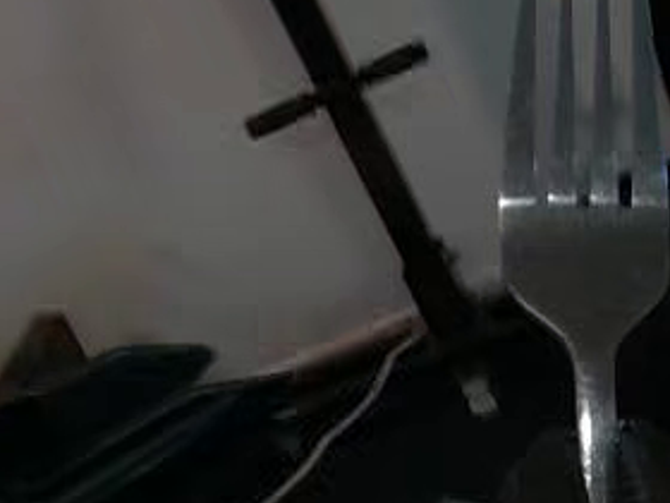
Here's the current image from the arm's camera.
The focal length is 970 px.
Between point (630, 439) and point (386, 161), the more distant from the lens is point (386, 161).
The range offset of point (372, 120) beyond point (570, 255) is 113.7 centimetres.
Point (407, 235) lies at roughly 130.7 centimetres from the camera.
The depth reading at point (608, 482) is 9.0 centimetres.
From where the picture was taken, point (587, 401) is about 10.6 centimetres away.
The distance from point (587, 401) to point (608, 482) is 1.8 centimetres.
